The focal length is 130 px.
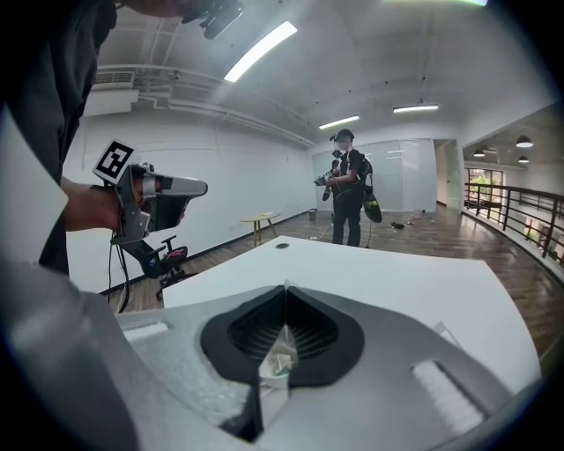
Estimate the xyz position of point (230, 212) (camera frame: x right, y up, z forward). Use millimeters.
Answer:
(-1166, 259, 2597)

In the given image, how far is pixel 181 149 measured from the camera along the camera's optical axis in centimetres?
174.9

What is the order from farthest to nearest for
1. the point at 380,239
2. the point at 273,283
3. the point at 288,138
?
1. the point at 288,138
2. the point at 380,239
3. the point at 273,283

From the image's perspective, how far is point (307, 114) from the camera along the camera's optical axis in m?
3.252

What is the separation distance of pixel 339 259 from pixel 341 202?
1218mm

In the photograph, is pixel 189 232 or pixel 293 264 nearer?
pixel 293 264

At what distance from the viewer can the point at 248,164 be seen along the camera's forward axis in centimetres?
283.2

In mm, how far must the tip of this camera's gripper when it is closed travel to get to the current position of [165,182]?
214

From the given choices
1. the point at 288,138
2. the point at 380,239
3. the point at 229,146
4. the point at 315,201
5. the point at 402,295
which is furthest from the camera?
the point at 315,201

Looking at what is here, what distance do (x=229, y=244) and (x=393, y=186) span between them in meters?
4.619

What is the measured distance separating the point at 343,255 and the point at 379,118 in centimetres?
480.9

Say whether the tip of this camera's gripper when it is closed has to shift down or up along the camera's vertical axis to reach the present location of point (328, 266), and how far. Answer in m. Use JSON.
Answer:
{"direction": "down", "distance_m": 0.067}

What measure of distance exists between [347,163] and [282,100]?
296.1cm

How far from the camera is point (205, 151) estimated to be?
2.081m

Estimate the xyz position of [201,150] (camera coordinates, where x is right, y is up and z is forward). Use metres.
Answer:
(-1.577, 1.375, 2.015)

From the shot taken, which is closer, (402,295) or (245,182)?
(402,295)

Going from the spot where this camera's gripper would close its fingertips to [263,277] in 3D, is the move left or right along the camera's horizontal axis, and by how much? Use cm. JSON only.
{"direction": "left", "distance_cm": 6.3}

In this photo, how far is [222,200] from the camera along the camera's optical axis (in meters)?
2.445

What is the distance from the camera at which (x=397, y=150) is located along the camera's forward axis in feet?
9.521

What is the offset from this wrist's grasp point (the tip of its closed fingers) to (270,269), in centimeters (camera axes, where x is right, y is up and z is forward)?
(-4.7, -8.3, 29.1)

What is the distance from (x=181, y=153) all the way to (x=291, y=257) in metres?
2.594

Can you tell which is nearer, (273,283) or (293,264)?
(273,283)

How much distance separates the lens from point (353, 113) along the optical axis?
3175 millimetres

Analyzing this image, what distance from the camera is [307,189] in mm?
4717

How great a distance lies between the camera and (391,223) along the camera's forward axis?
2.419 m

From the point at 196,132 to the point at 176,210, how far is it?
2.792m

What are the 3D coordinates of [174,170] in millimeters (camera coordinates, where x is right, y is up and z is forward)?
(-1844, 900, 1723)
